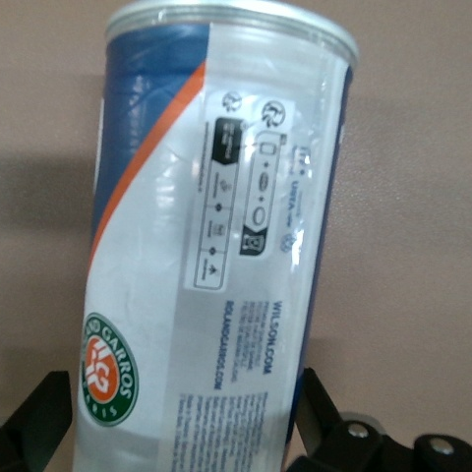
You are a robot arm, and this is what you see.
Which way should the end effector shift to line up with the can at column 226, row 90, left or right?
For the can at column 226, row 90, it's right.
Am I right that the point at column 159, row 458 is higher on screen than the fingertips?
No.
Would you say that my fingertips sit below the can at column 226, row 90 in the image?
Yes.
